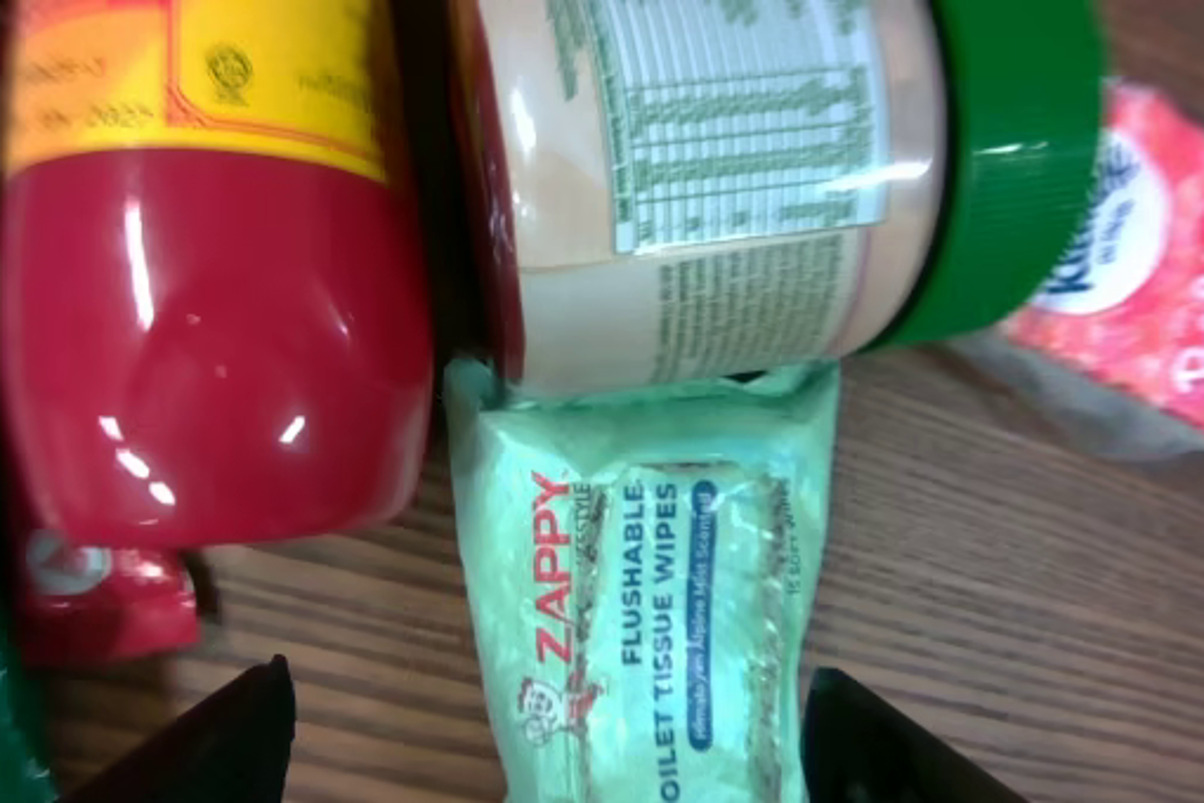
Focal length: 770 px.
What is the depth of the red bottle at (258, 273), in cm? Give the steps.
Physical size: about 5.7 cm
Edges: (1, 273), (421, 273)
Apparent size = 421 - 1 = 420 px
Distance = focal length * physical size / apparent size = 770 * 5.7 / 420 = 10.4 cm
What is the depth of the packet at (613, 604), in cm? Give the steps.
Physical size: about 6.3 cm
Edges: (473, 604), (808, 604)
Apparent size = 808 - 473 = 335 px
Distance = focal length * physical size / apparent size = 770 * 6.3 / 335 = 14.5 cm
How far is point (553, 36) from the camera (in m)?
0.095
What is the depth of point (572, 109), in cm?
9.3
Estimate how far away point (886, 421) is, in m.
0.173
